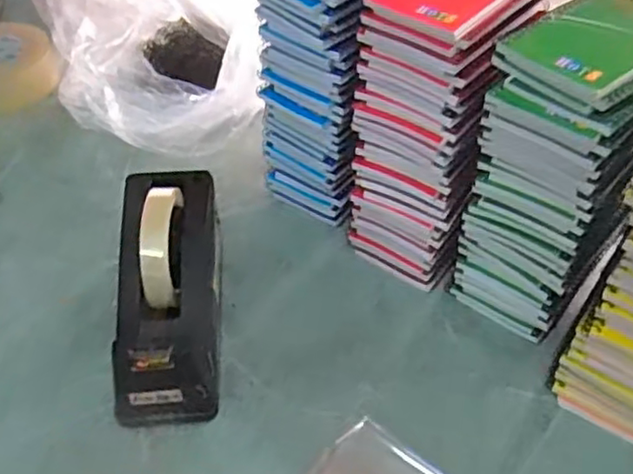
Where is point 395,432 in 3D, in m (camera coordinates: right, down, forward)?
(0.061, 0.151, 0.515)

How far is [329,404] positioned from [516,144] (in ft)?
0.820

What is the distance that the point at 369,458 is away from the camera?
0.496m

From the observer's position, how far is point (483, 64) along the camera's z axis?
1.569ft

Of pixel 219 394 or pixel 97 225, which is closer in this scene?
pixel 219 394

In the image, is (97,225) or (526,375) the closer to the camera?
(526,375)

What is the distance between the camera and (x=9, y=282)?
2.066ft

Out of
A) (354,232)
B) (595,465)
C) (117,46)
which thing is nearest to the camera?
(595,465)

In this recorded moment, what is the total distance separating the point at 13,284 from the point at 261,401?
0.883 ft

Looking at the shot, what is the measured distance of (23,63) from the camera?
840 mm

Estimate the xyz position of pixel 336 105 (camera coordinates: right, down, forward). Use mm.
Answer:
(18, -117, 590)

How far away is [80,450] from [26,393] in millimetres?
76

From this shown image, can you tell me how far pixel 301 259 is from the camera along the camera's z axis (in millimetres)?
651

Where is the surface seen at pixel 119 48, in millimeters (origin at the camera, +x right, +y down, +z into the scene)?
(-247, -237, 837)

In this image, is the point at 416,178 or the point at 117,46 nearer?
the point at 416,178

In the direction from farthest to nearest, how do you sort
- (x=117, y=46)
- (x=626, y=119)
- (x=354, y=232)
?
(x=117, y=46)
(x=354, y=232)
(x=626, y=119)

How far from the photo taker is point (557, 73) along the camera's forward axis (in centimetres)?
43.5

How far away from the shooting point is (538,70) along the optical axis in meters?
0.443

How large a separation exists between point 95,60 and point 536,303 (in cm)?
58.5

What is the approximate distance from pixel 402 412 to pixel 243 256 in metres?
0.218

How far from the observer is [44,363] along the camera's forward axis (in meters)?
0.577

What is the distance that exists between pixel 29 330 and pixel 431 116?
0.397 metres

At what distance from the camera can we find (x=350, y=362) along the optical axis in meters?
0.570
